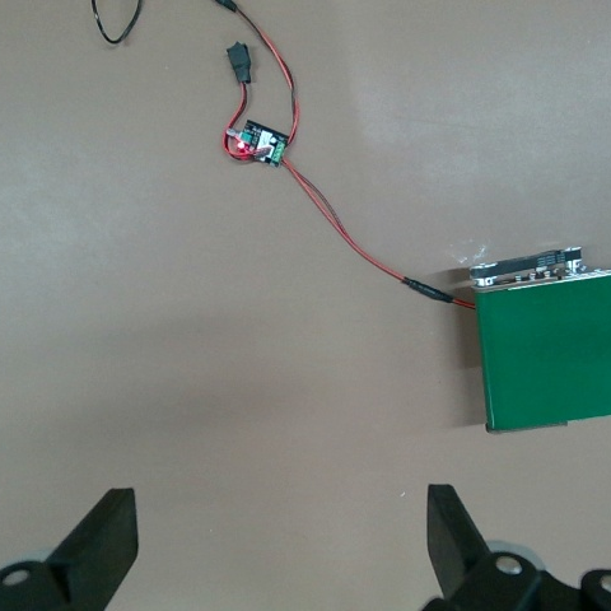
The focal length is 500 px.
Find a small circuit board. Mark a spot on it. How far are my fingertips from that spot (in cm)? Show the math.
Where the fingertips would meet: at (284, 497), depth ≈ 16.4 cm
Small circuit board: at (262, 140), depth ≈ 52.8 cm
Ahead = object depth - fingertip depth = 52.8 - 16.4 = 36.4 cm
Right of the fingertips ≈ -4.7 cm
Down from the fingertips ≈ -24.5 cm
Straight-line distance = √(ahead² + right² + down²) = √(36.4² + (-4.7)² + (-24.5)²) = 44.1 cm
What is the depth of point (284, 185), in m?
0.546
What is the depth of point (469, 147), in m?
0.531
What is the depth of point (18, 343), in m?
0.591
